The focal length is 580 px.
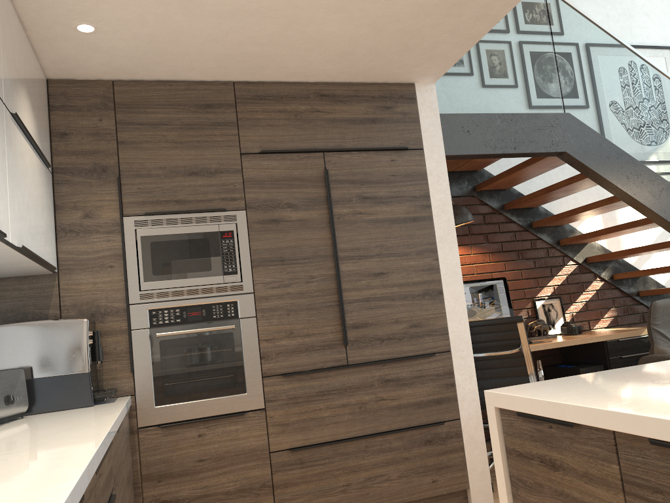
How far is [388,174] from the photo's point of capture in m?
3.24

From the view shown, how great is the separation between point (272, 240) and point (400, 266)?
72 centimetres

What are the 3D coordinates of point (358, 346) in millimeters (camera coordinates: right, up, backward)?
(126, -497, -3049)

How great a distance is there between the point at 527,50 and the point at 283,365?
2642 millimetres

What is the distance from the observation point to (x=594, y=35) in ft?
13.3

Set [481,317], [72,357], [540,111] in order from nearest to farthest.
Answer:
[72,357]
[540,111]
[481,317]

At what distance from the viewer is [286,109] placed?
3.13 m

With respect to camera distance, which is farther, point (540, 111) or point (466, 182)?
point (466, 182)

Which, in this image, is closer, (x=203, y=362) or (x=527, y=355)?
(x=527, y=355)

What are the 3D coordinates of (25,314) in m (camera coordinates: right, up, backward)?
(-1.41, -0.29, -2.63)

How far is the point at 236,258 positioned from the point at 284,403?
76cm

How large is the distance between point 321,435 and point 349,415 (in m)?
0.18

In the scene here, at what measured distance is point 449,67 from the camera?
10.5ft

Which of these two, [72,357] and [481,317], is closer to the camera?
[72,357]

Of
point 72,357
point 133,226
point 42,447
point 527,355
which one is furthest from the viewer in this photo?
point 527,355

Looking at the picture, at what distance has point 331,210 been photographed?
3.10m

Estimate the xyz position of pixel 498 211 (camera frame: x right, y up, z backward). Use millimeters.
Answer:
(1401, 345, -4979)

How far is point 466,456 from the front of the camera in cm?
313

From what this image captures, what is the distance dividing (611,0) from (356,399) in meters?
4.94

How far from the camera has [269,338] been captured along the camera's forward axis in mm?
2926

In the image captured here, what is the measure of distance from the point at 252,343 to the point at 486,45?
8.07 ft

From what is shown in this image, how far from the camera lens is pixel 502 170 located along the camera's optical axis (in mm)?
5055

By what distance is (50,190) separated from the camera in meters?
2.67
